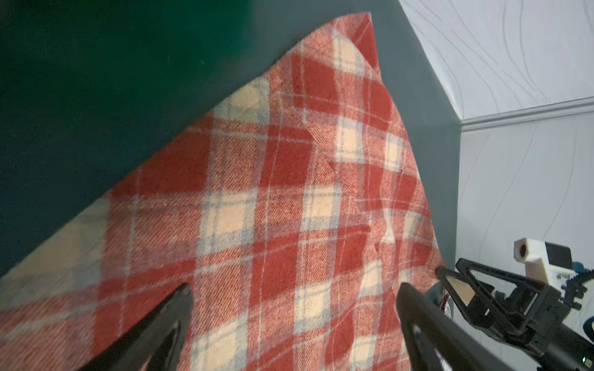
lateral move to align with the cloth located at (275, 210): left by 1.5 cm
end effector to the cloth axial: 9.1 cm
